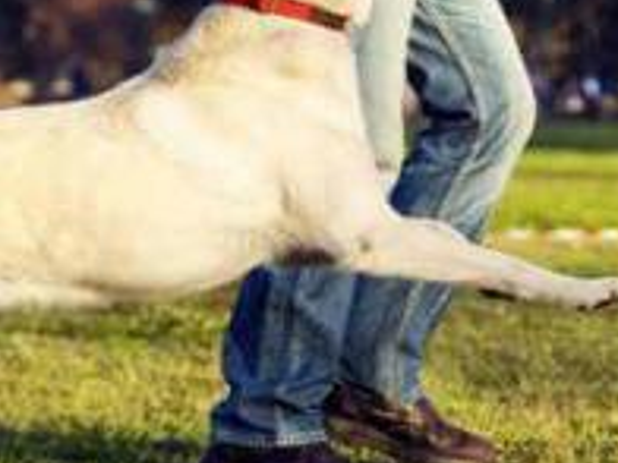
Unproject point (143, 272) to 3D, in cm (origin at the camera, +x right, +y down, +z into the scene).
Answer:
(-34, 8, 487)

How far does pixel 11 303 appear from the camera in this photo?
488 centimetres

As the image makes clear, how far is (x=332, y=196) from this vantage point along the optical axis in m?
4.88

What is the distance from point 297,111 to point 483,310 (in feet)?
15.7

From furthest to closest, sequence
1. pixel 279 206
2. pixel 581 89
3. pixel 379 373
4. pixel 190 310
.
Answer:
pixel 581 89 > pixel 190 310 > pixel 379 373 > pixel 279 206

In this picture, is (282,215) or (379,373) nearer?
(282,215)

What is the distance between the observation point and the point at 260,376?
18.7 feet

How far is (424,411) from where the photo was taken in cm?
574

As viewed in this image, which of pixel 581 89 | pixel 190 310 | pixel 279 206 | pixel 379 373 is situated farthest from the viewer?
pixel 581 89

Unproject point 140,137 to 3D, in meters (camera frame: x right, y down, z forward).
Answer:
(-0.34, -0.19, 4.84)

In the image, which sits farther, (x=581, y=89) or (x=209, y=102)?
(x=581, y=89)

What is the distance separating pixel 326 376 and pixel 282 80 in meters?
1.05

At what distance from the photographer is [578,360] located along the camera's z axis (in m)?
7.82

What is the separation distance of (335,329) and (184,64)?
3.34 ft

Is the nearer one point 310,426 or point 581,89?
point 310,426

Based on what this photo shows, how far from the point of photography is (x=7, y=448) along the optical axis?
603 centimetres

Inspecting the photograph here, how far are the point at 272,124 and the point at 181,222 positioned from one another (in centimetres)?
28

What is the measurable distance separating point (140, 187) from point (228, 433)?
101 centimetres

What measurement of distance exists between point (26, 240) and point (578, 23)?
68.5 m

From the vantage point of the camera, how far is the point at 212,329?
8850 mm

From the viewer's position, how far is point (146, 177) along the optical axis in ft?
15.8

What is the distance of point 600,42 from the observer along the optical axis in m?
71.7

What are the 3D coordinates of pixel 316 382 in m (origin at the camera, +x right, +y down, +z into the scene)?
(0.02, 0.36, 5.73)
